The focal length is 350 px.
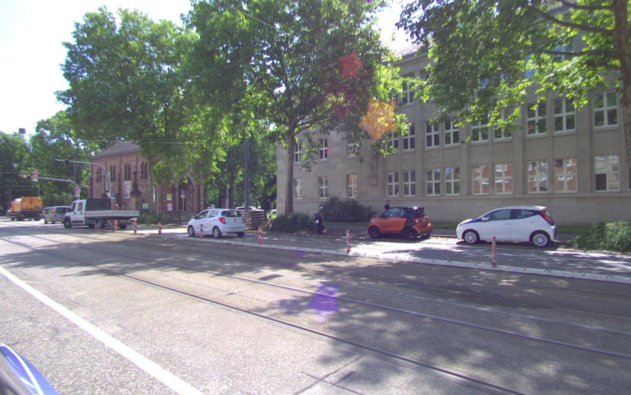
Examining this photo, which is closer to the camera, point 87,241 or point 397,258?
point 397,258

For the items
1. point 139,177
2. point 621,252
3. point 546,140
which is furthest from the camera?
point 139,177

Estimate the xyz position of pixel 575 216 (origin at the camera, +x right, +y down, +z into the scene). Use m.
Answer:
(14.78, 1.06, 20.37)

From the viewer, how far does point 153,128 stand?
111 ft

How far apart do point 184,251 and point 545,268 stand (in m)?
10.7

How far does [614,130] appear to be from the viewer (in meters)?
19.6

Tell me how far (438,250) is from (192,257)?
25.8ft

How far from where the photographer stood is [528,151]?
22.2 m

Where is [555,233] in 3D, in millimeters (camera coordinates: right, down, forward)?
(8417, 1220, 12578)

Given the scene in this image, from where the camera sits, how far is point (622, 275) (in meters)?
6.77

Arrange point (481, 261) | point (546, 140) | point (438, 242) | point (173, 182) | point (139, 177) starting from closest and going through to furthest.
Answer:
point (481, 261)
point (438, 242)
point (546, 140)
point (173, 182)
point (139, 177)

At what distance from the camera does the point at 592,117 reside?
2027 cm

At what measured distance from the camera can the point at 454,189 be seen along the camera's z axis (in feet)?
101

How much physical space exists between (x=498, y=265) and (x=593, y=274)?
1.68 m

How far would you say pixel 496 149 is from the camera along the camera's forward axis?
77.0ft

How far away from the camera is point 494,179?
2352 cm

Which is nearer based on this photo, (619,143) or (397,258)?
(397,258)

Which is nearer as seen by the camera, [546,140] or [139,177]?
[546,140]

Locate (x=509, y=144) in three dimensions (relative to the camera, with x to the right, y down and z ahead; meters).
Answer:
(12.47, -3.31, 22.94)

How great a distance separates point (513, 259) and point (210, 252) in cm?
919

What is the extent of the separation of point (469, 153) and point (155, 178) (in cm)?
3399

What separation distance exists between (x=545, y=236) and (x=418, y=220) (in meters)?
4.78

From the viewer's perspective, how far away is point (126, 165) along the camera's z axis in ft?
179
